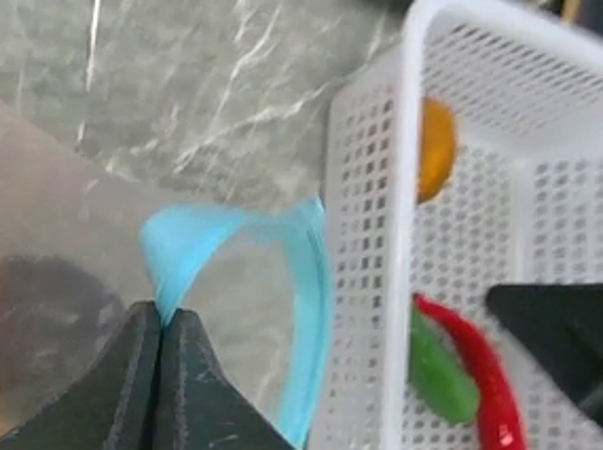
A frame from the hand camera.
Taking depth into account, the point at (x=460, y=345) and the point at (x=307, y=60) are 21 cm apart.
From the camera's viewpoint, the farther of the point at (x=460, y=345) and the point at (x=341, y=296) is the point at (x=460, y=345).
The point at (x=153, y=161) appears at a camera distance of 44 cm.
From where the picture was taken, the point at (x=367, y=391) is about 42 cm away.
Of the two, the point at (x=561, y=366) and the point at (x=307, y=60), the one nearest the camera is the point at (x=561, y=366).
